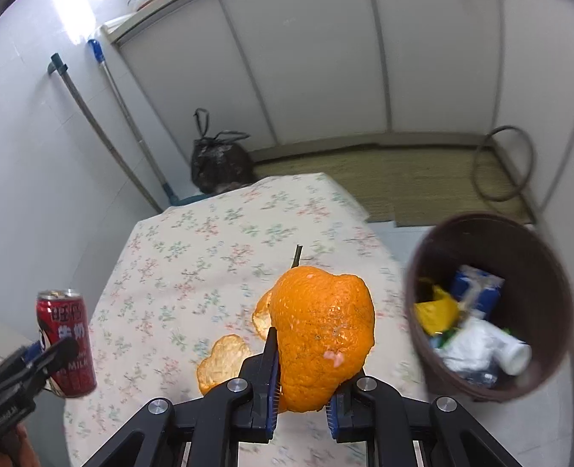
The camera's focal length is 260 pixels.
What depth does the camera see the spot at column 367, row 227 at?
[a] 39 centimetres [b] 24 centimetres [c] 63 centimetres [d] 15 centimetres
[a] 39 centimetres
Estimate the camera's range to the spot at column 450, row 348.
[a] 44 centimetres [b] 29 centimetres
[b] 29 centimetres
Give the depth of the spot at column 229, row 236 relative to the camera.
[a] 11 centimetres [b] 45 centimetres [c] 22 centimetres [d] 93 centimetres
[b] 45 centimetres
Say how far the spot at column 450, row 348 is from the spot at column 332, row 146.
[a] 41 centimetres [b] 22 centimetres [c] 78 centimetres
[c] 78 centimetres
